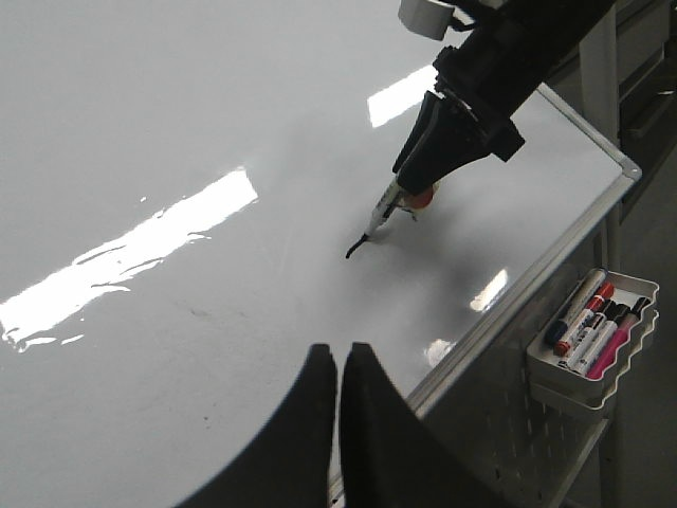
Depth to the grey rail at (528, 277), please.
0.483 meters

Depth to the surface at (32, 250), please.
0.345 meters

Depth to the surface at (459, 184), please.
0.514 meters

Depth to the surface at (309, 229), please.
0.428 meters

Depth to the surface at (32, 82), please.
0.399 meters

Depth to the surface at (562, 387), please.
0.595 meters

